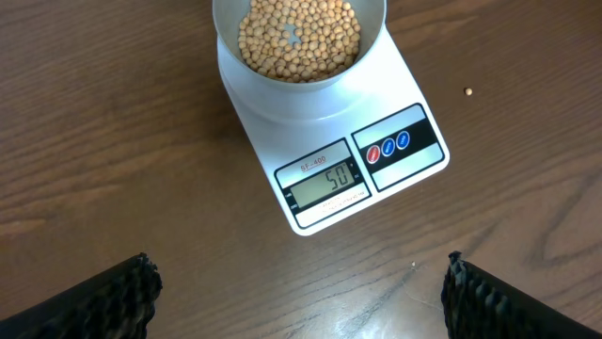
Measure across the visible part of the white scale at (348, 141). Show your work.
Physical size ~ 15.0 cm
Edges: (251, 142), (407, 69)
Apparent size = sqrt((407 - 251)**2 + (142 - 69)**2) = 172 px
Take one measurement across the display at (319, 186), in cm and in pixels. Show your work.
Physical size ~ 5.1 cm
Edges: (295, 198), (349, 172)
Apparent size = sqrt((349 - 295)**2 + (198 - 172)**2) = 60 px
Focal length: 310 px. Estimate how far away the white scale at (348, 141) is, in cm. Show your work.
Depth = focal length * physical size / apparent size = 310 * 15.0 / 172 = 27.0 cm
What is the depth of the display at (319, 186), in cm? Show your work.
Depth = focal length * physical size / apparent size = 310 * 5.1 / 60 = 26.4 cm
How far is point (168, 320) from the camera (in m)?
0.260
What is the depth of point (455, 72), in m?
0.291
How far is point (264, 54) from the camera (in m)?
0.236
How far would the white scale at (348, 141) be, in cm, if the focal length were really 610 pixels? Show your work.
Depth = focal length * physical size / apparent size = 610 * 15.0 / 172 = 53.2 cm
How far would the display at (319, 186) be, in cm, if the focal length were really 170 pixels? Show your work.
Depth = focal length * physical size / apparent size = 170 * 5.1 / 60 = 14.4 cm
